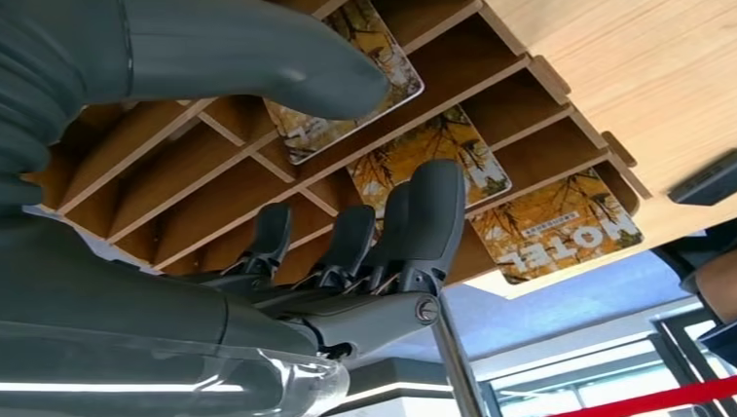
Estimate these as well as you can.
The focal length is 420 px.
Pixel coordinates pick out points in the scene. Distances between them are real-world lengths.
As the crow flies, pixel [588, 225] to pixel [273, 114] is 14.2 cm.
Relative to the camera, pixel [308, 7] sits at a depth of 15.1 cm.
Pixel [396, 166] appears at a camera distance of 17.8 cm.
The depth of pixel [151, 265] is 19.8 cm.
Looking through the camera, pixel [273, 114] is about 16.0 cm away.
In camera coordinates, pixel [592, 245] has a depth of 18.2 cm.
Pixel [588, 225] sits 18.5 cm from the camera.
